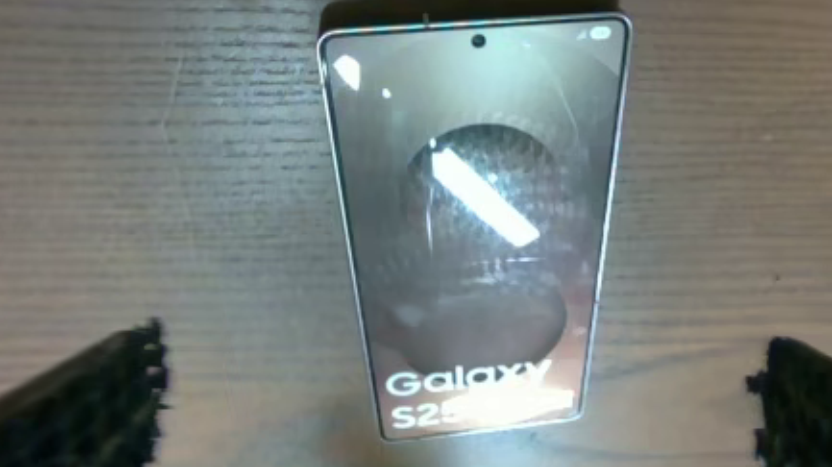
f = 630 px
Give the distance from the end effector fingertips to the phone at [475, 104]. Around 8.0 centimeters, I'd say.
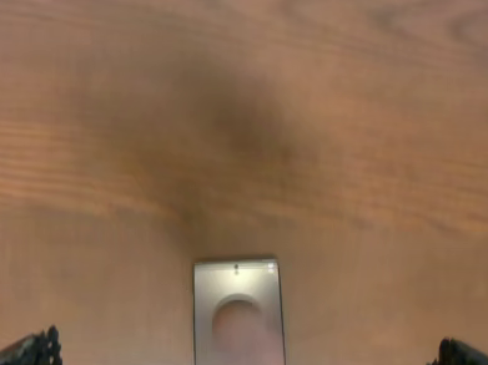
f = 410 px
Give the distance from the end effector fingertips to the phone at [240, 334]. Around 26.1 centimeters, I'd say.
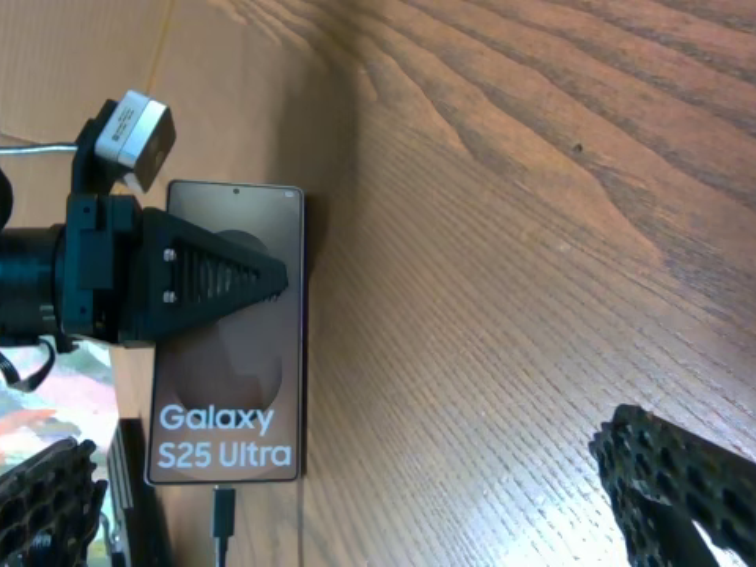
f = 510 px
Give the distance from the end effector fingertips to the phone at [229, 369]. Around 17.8 centimeters, I'd say.
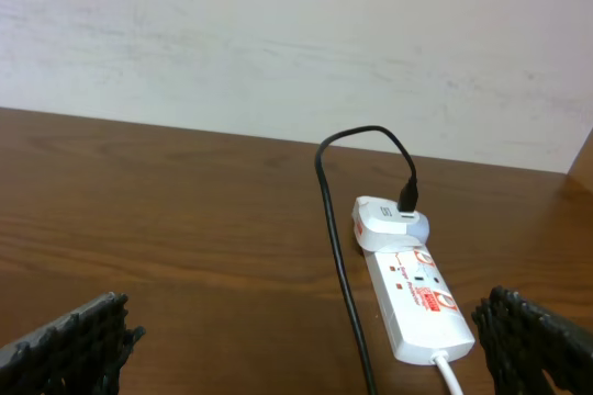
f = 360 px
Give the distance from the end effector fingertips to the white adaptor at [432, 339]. Around 21.6 centimeters, I'd say.
